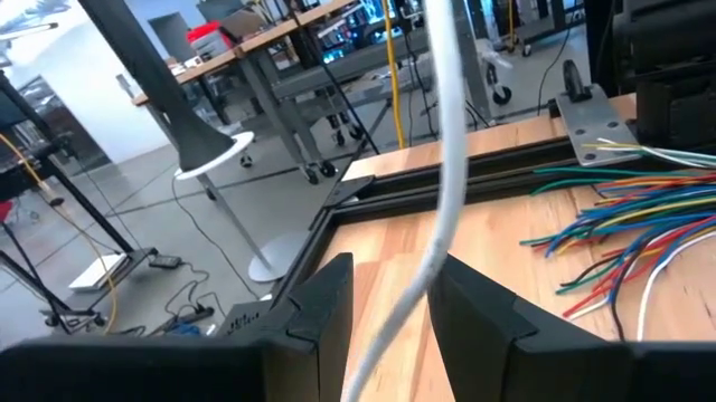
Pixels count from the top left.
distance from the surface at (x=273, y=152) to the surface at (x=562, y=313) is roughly 358.2 cm
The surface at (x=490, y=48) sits 209.3 cm from the camera.
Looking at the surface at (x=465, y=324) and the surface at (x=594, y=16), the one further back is the surface at (x=594, y=16).
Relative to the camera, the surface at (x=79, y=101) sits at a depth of 471.5 cm.
